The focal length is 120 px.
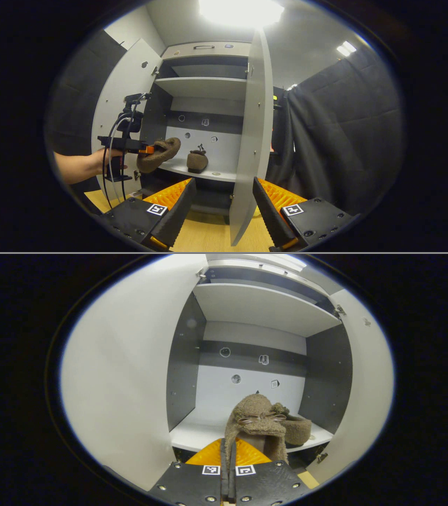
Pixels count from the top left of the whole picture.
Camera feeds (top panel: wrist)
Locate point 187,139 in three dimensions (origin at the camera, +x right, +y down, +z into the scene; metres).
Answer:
(-0.232, 0.096, 0.719)

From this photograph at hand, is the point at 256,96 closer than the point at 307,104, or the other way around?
the point at 256,96

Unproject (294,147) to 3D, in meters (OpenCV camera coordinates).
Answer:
(0.729, 0.240, 1.036)

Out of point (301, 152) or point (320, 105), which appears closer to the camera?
point (320, 105)

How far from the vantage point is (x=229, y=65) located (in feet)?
1.847

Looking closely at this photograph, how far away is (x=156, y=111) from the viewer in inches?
23.21

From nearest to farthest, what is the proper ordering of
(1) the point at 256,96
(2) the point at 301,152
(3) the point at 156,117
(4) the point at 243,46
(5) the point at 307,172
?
(1) the point at 256,96
(4) the point at 243,46
(3) the point at 156,117
(5) the point at 307,172
(2) the point at 301,152

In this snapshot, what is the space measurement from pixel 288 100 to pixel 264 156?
4.660 feet

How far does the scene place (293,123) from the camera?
1127 mm

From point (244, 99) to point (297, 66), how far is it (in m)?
1.118

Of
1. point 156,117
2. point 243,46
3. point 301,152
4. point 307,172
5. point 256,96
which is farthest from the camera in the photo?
point 301,152

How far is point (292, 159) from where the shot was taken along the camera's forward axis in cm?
103.4

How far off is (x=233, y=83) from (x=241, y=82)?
4.1 centimetres

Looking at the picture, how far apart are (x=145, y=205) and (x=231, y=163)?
65.9 cm

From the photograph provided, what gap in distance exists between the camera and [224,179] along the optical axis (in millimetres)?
415

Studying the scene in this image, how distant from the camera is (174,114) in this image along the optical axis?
0.745 m

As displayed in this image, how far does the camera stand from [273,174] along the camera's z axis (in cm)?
101.8

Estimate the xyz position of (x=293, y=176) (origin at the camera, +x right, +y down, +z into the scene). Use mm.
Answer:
(701, 558, 938)

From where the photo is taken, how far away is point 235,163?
684 millimetres

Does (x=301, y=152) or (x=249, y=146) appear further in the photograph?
(x=301, y=152)

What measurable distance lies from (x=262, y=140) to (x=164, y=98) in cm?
67.8

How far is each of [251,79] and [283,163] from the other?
1.051m

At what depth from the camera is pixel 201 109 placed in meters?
0.745
